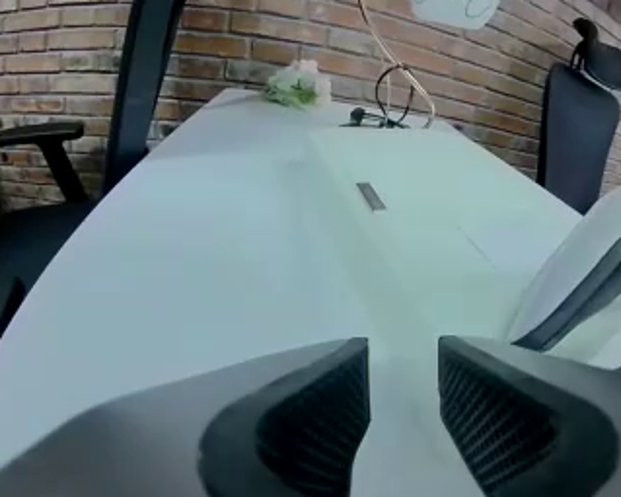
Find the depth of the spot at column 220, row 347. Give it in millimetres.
About 175 millimetres.
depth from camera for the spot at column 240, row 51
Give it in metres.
I'd estimate 0.659 metres.
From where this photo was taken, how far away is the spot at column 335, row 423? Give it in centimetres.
9.8 centimetres from the camera.
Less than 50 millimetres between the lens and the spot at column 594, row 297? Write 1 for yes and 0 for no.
0
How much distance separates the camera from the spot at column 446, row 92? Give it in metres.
The camera is 0.704 metres from the spot at column 446, row 92.
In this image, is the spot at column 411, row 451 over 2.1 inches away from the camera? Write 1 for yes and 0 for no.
1
